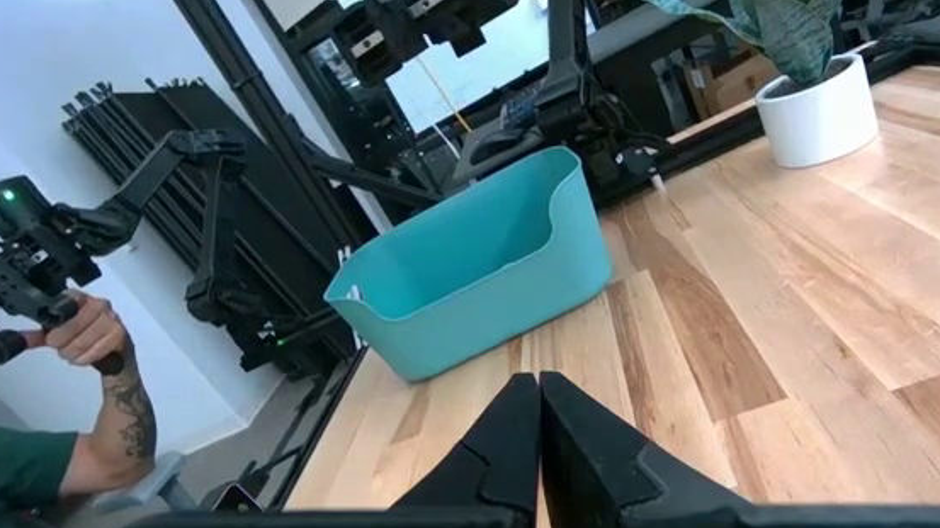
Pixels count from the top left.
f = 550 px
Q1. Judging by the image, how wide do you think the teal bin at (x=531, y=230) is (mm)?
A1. Width-wise, the teal bin at (x=531, y=230) comes in at 238 mm.

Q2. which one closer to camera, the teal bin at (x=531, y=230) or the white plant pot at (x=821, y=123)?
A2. Of the teal bin at (x=531, y=230) and the white plant pot at (x=821, y=123), the lower depth value goes to the white plant pot.

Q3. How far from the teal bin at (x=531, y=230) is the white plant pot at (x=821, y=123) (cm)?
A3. The direct distance between the white plant pot at (x=821, y=123) and the teal bin at (x=531, y=230) works out to 30.2 cm.

